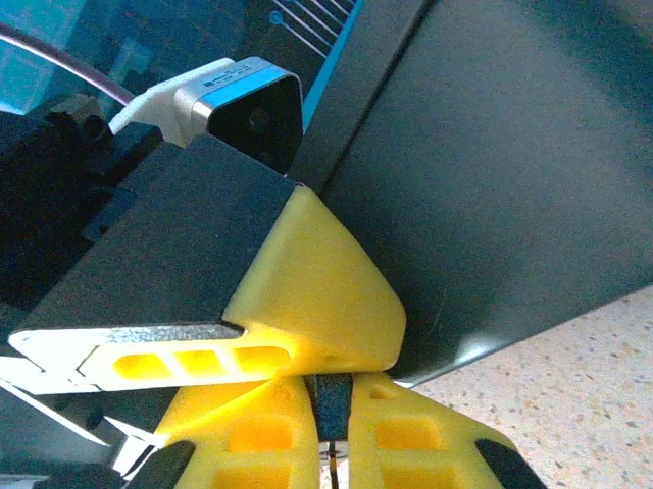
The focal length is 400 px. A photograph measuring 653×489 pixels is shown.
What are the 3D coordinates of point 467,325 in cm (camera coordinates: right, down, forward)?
(3.0, 1.6, 8.5)

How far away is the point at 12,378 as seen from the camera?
7.7 centimetres

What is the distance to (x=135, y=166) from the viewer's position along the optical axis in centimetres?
10.4

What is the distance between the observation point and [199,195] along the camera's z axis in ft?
0.28

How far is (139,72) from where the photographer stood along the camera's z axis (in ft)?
1.73

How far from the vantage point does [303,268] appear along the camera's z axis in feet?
0.25

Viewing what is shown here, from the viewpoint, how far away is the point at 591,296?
6.6cm

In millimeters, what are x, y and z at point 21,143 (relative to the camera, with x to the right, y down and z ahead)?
(-61, -21, 79)

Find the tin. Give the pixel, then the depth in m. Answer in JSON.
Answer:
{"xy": [510, 183], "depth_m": 0.070}

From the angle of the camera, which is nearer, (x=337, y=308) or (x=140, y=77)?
(x=337, y=308)

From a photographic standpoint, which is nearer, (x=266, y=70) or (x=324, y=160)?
(x=324, y=160)

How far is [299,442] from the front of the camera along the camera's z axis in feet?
0.21

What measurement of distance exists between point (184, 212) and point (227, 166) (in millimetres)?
16

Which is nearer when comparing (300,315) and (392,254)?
(300,315)

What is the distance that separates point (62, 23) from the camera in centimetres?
47.6

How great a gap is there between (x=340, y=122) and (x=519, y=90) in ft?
0.13

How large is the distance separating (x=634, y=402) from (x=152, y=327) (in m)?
0.20
